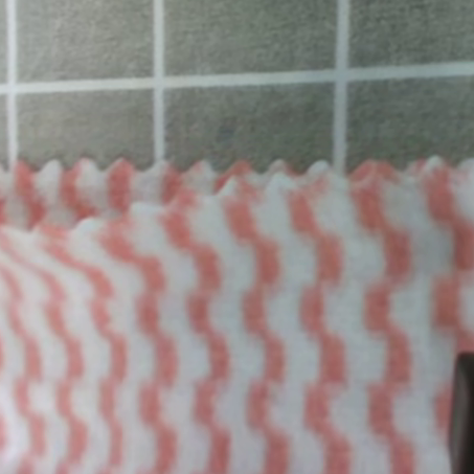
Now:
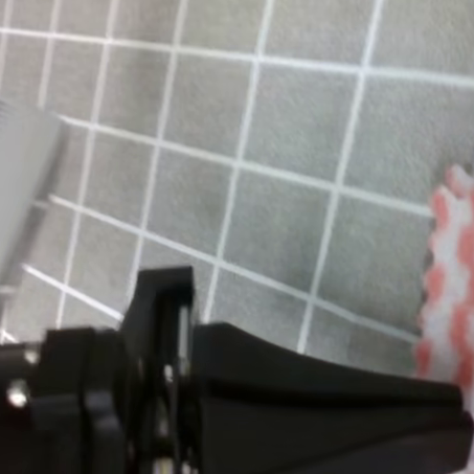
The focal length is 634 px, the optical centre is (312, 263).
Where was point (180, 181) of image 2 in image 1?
out of view
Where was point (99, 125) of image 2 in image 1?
out of view
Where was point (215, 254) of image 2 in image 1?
out of view
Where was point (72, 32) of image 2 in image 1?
out of view
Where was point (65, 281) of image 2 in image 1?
out of view
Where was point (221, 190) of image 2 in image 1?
out of view
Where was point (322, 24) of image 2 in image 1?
out of view
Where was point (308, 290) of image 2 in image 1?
out of view
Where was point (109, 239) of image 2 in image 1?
out of view
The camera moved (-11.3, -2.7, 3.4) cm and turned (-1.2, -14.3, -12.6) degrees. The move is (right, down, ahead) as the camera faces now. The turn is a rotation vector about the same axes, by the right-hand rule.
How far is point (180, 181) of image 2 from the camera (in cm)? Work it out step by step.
In image 1: out of view, so can't triangulate
Depth ~ 26.2 cm
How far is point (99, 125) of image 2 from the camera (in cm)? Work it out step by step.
In image 1: out of view, so can't triangulate
Depth ~ 29.4 cm
